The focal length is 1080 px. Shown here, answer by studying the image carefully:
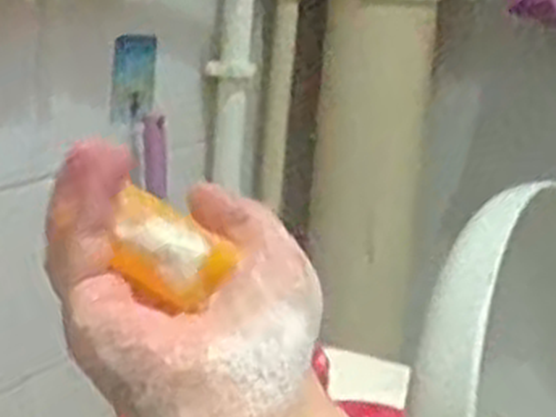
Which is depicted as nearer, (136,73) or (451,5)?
(136,73)

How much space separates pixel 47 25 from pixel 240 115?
0.268 m

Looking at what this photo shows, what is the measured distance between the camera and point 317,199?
3.665 feet

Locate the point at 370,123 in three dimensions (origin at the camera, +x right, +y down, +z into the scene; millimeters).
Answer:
(93, -85, 1074)

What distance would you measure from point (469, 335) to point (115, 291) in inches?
6.01

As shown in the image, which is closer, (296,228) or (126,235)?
(126,235)

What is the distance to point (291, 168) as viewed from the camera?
3.643ft

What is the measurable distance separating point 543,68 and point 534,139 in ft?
0.301

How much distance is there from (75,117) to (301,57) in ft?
1.091

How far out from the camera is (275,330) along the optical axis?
0.350 meters

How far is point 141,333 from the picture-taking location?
344mm

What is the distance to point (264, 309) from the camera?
14.10 inches

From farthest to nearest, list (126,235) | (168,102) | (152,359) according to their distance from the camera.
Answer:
(168,102), (126,235), (152,359)

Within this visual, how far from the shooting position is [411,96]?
1.062m

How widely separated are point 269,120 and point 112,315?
0.752 m

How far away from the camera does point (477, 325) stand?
1.458 ft

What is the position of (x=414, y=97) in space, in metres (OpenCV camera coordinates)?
(0.135, -0.110, 1.064)

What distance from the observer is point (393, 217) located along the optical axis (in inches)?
42.97

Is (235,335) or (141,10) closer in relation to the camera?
(235,335)

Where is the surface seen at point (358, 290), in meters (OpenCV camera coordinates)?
(0.082, 0.083, 1.118)

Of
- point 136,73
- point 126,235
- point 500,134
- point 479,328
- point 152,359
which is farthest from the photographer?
point 500,134

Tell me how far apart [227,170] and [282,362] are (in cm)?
67.4

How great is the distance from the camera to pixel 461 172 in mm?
1236
